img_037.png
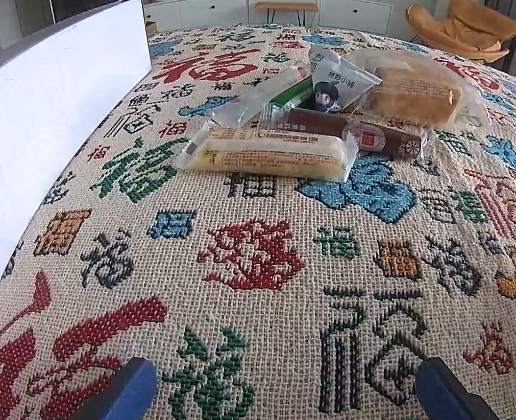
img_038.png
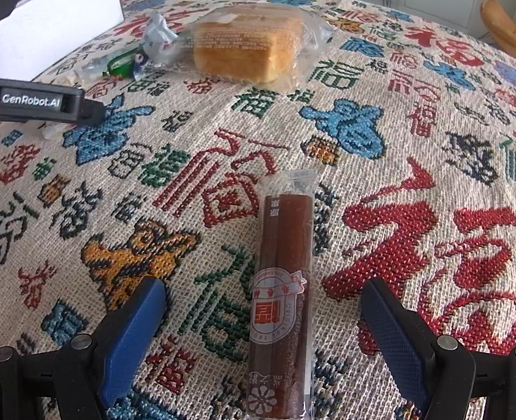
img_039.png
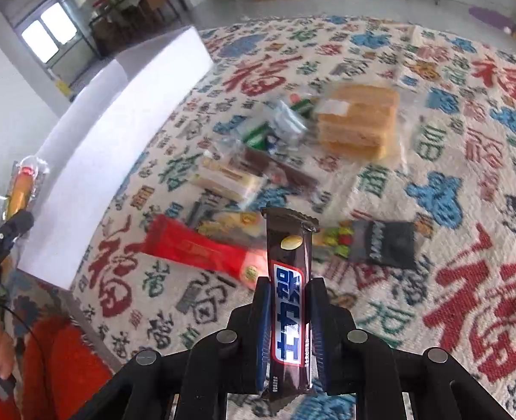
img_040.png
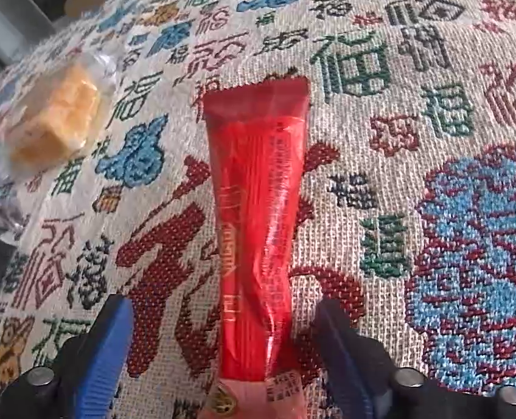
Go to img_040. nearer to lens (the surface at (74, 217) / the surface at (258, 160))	the surface at (258, 160)
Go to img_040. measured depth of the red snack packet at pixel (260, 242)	0.123 m
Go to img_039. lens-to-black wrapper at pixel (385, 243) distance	0.185 m
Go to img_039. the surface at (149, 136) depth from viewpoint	0.405 m
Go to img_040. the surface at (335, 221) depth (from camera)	0.146 m
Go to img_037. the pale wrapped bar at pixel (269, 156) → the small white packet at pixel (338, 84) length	0.088 m
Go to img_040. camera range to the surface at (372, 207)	0.145 m
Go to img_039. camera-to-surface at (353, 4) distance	1.593 m
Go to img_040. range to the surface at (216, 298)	0.150 m
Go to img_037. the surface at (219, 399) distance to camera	0.099 m
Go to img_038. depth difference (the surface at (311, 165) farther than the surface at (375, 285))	0.062 m
